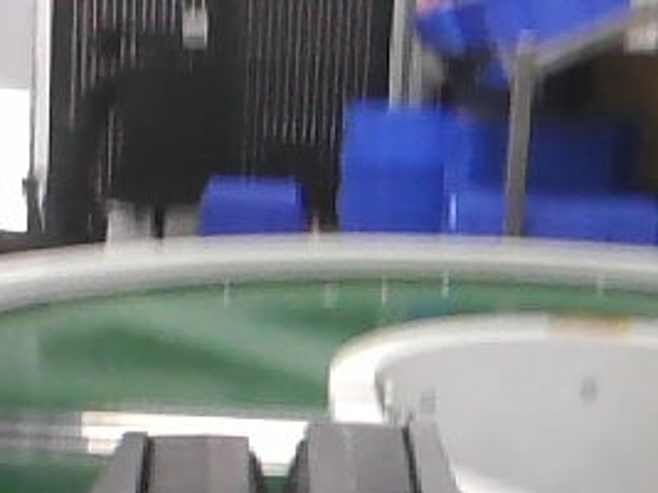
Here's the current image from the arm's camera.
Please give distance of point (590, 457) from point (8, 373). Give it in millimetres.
592

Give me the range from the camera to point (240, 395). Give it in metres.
1.117

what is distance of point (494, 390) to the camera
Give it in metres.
1.250

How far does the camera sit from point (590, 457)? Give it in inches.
50.2

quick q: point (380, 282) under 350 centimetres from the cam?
yes

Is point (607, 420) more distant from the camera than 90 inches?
no

